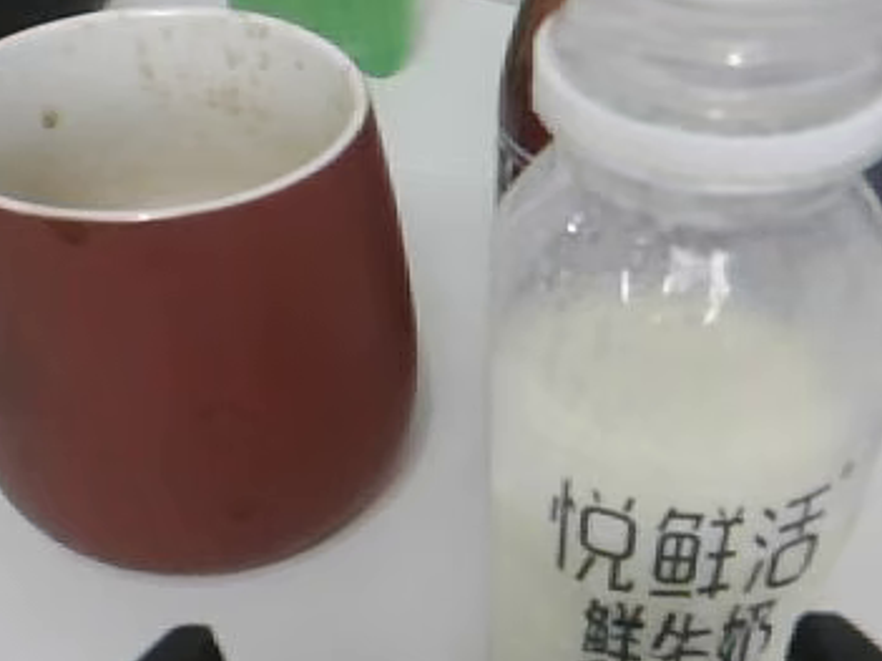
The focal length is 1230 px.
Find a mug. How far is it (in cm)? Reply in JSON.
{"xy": [154, 287], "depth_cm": 19.6}
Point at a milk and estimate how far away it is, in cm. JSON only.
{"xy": [694, 441], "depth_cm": 13.7}
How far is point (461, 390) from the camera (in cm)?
28.6
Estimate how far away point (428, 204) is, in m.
0.35
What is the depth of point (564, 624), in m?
0.16
